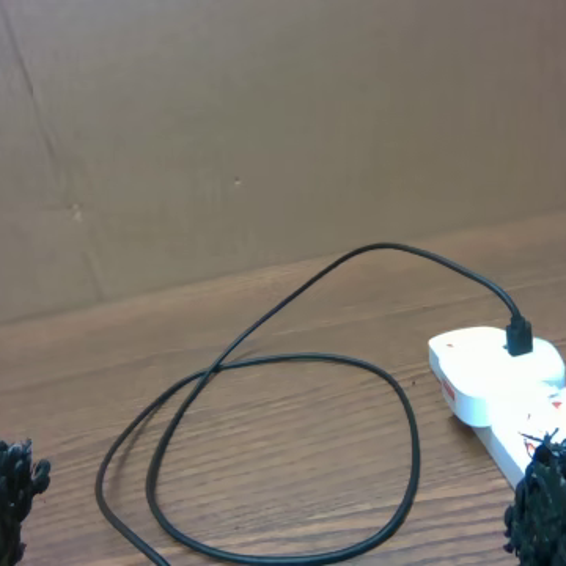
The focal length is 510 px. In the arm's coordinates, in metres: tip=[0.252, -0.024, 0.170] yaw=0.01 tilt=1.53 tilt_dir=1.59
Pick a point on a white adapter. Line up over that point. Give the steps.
White adapter: pixel (507, 392)
Going straight down, the gripper lands: below the image
Error right in the image ≈ 0.108 m
Error up in the image ≈ 0.166 m
Image right, in the arm's axes = (cos(yaw), sin(yaw)) = (cos(0.01), sin(0.01)) = (1.000, 0.010)
Image up, in the arm's axes = (-sin(yaw), cos(yaw)) = (-0.010, 1.000)
Move = error right · image right + error up · image up = 0.108 · (1.000, 0.010) + 0.166 · (-0.010, 1.000) = (0.106, 0.167) m
Goal = tip + move = (0.252, -0.024) + (0.106, 0.167) = (0.358, 0.143) m
Length of the move = √(0.106² + 0.167²) = 0.198 m
Lined up before the move (within 0.02 m)? 0.198 ≥ 0.02, so no
